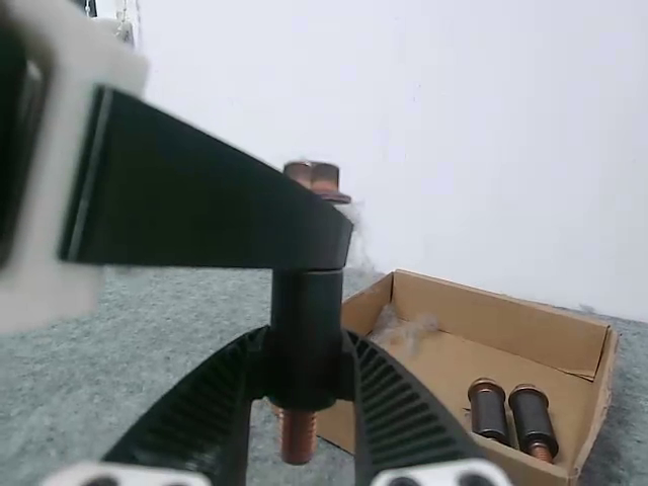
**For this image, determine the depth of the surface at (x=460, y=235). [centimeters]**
Around 47.6 centimetres.

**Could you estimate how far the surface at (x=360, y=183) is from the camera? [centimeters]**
Somewhere near 51.1 centimetres.

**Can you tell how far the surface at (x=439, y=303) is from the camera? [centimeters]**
The surface at (x=439, y=303) sits about 38.4 centimetres away.

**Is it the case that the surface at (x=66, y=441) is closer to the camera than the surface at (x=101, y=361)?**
yes

